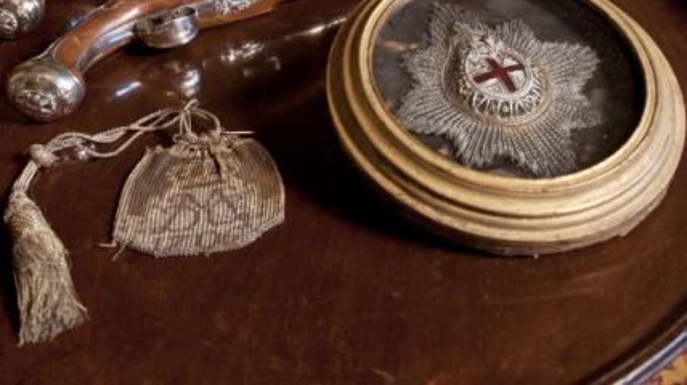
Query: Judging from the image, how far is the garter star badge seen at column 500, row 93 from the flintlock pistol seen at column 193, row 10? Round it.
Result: 22 centimeters.
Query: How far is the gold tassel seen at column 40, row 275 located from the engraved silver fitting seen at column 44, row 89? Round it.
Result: 13 centimeters.
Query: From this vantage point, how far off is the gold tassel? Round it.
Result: 67 centimeters.
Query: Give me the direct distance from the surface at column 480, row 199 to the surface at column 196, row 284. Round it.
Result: 16 centimeters.
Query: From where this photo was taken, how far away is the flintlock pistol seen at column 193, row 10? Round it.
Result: 81 centimeters.
